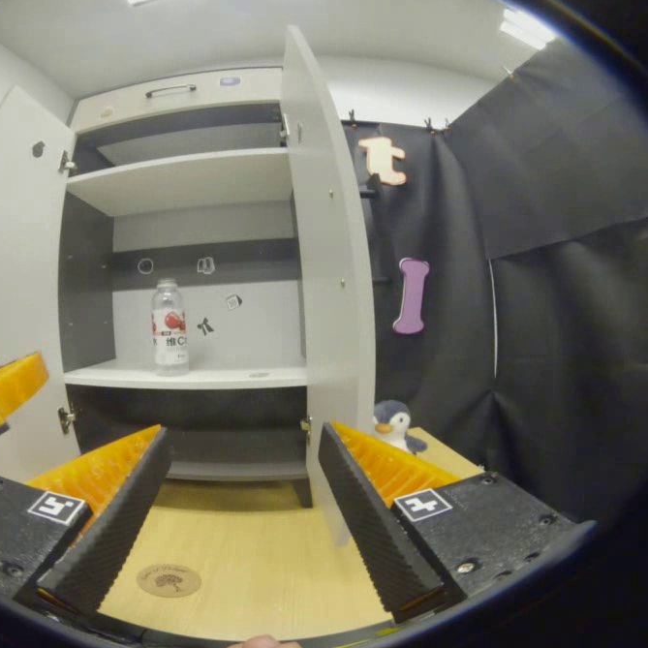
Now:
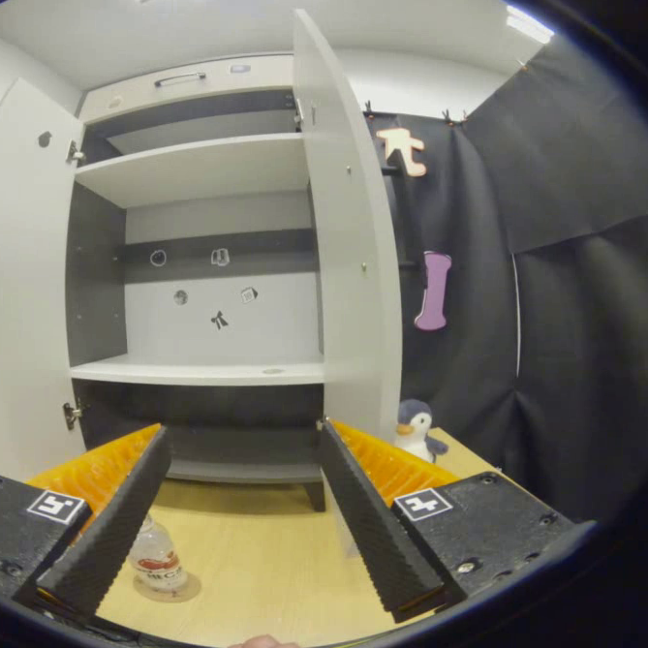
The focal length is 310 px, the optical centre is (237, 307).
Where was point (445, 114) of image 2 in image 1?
[427, 123]
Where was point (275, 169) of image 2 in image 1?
[260, 182]
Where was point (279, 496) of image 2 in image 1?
[268, 493]
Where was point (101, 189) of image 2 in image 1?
[91, 198]
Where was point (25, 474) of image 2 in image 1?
[26, 475]
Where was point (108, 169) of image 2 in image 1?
[100, 179]
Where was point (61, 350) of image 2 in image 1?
[55, 356]
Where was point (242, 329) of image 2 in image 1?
[227, 335]
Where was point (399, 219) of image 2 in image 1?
[378, 227]
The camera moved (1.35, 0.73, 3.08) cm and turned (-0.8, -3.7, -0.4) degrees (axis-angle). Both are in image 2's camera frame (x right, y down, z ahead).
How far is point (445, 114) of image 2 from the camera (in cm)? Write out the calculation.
Same point in image 1: (427, 123)
Lens distortion: too large to triangulate
Depth by eye ~ 85.4 cm
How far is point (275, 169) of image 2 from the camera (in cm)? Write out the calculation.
Same point in image 1: (260, 182)
Lens distortion: too large to triangulate
Depth by eye ~ 62.3 cm
